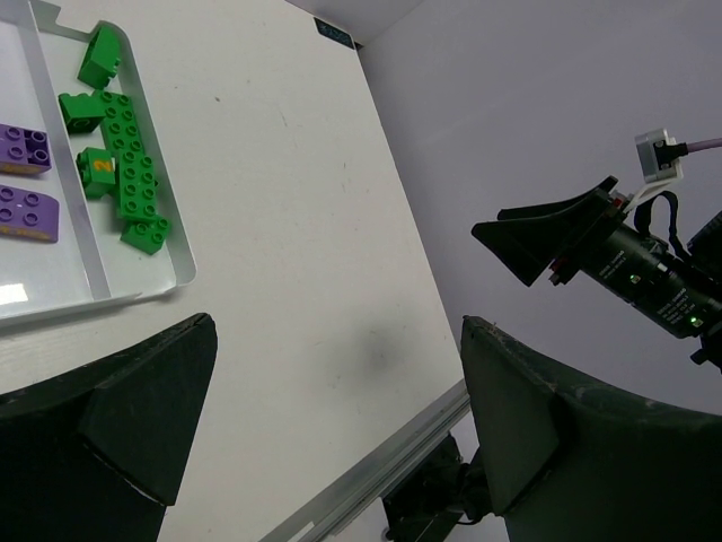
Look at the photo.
1. Find the distance between the surface at (160, 89) and the camera. I need it in metres.
around 0.482 meters
2. Looking at this photo, is the surface at (698, 218) or the surface at (556, 498) farther from where the picture was taken?
the surface at (698, 218)
3. Let me know the depth of the surface at (265, 479). I need it in metres.
around 0.447 meters
